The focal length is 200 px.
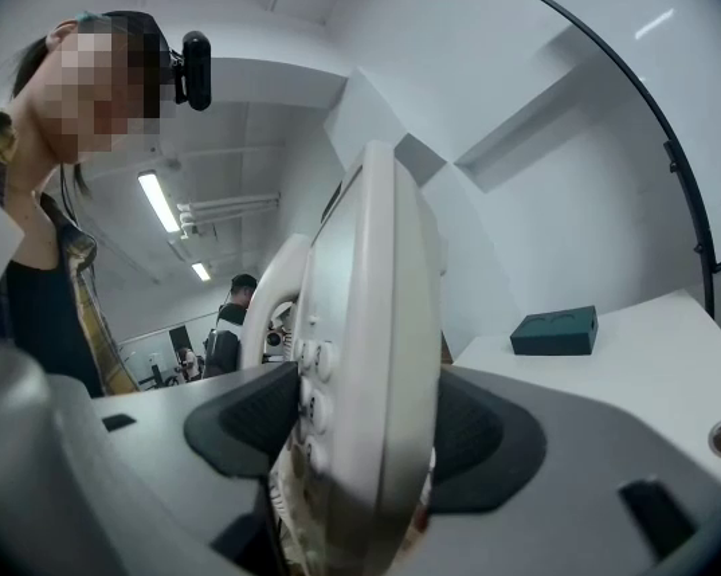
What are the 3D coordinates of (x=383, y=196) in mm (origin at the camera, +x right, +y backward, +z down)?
(9, -76, -37)

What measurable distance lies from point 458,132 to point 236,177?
2.572 meters

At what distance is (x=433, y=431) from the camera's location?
0.072 m

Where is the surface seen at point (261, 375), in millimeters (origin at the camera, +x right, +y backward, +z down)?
(-39, -73, 35)

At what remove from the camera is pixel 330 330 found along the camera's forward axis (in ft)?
0.254

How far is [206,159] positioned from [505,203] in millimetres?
2556

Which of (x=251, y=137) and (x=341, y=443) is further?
(x=251, y=137)

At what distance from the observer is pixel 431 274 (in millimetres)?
82

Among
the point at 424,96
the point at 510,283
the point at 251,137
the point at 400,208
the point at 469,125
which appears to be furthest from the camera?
the point at 251,137

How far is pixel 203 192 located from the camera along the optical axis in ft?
6.459

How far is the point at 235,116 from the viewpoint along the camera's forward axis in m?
1.292

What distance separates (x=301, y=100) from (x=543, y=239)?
3.348 ft

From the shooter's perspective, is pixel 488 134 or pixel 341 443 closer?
pixel 341 443

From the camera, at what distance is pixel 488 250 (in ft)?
1.941

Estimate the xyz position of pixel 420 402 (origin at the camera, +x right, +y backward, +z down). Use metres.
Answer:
(0.023, -0.071, 0.043)

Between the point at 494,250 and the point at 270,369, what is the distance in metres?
0.728

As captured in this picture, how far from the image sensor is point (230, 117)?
4.182 feet

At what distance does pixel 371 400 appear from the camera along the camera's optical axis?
0.062 meters

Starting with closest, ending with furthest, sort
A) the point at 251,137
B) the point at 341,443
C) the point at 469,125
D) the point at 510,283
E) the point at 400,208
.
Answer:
the point at 341,443, the point at 400,208, the point at 469,125, the point at 510,283, the point at 251,137

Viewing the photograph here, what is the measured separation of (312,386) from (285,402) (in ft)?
0.050

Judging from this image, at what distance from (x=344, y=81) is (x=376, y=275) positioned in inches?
37.73

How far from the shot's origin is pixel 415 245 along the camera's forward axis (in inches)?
3.14

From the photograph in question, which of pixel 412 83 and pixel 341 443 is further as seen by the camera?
pixel 412 83
